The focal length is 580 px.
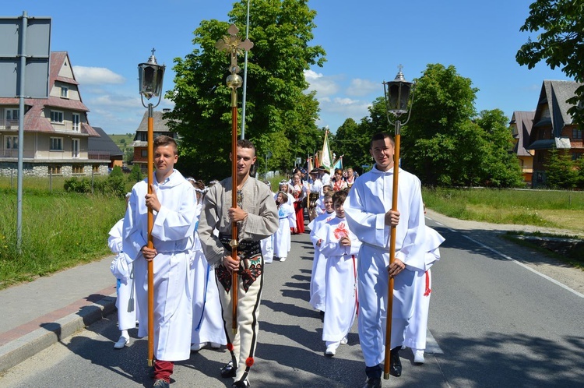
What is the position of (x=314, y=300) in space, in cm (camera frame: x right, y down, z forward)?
(29, 134, 737)

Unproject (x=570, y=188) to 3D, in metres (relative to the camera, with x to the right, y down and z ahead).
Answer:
(23.81, -0.50, 49.81)

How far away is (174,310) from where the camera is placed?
4.85m

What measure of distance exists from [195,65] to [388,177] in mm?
25879

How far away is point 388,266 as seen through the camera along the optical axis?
4805 mm

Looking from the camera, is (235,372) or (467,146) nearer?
(235,372)

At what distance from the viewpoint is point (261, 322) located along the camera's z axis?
7047 millimetres

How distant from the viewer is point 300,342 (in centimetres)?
627

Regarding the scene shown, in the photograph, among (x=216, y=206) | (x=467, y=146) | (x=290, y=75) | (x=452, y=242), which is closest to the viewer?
(x=216, y=206)

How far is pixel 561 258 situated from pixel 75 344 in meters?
12.1

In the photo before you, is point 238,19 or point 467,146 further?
point 467,146

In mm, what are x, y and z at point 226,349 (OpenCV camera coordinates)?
(-670, 1583, 5934)

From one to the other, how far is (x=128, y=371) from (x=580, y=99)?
535 inches

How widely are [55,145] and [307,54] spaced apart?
31.4 meters

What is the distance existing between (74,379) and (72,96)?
55465 millimetres

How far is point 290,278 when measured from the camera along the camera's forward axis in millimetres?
10320

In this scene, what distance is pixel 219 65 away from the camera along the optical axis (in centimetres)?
2833

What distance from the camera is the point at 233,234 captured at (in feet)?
14.9

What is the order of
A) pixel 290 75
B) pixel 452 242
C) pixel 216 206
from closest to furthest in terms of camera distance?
pixel 216 206 < pixel 452 242 < pixel 290 75

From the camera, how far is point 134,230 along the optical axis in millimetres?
4922

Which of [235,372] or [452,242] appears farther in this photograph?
[452,242]

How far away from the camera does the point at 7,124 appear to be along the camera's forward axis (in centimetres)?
5175

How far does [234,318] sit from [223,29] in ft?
82.2
